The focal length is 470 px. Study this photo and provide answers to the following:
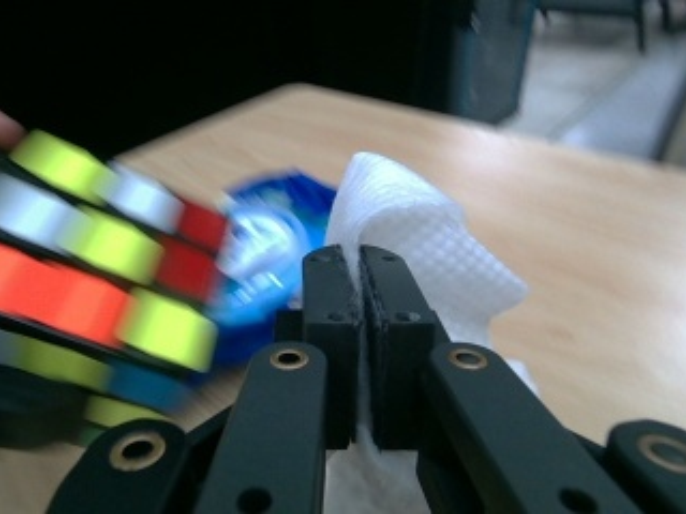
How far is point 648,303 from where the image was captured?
298 mm

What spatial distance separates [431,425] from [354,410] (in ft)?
0.05

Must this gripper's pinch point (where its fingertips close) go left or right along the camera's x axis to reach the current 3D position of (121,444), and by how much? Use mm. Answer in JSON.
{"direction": "left", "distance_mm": 27}

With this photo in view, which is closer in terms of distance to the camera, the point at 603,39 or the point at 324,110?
the point at 324,110

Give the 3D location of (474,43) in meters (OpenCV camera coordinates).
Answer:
(0.421, -0.686, 1.522)

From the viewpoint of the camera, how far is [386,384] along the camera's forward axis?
7.5 cm

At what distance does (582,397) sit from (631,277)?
0.370 feet

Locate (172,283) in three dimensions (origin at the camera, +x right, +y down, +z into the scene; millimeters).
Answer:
(-51, 8, 137)

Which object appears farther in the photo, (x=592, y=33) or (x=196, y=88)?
(x=592, y=33)

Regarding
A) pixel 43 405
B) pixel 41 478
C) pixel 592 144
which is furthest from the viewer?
pixel 592 144

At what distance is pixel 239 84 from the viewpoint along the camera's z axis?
127.9 centimetres

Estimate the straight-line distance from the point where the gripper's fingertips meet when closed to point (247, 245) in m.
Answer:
0.20

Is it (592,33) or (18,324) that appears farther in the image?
(592,33)

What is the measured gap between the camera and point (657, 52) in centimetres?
271.6

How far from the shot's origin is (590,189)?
0.40m

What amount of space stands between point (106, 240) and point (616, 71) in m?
2.97

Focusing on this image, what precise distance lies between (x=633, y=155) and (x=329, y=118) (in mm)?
1650

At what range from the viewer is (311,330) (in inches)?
3.03

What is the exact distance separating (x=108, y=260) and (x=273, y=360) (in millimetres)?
84

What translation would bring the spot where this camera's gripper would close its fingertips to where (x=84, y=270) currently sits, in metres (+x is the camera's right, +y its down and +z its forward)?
(-0.074, -0.003, 0.014)

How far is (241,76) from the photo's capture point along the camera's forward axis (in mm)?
1274

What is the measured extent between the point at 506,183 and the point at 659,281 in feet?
0.48

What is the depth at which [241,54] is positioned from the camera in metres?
1.25

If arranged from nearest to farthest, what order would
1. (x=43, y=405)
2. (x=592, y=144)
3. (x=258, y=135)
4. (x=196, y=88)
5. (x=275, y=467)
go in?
(x=275, y=467) < (x=43, y=405) < (x=258, y=135) < (x=196, y=88) < (x=592, y=144)

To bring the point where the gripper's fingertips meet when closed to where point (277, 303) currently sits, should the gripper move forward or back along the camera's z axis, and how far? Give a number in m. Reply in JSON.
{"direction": "forward", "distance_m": 0.161}

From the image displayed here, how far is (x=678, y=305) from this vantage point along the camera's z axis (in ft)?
0.97

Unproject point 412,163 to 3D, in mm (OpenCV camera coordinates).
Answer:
(67, -91, 458)
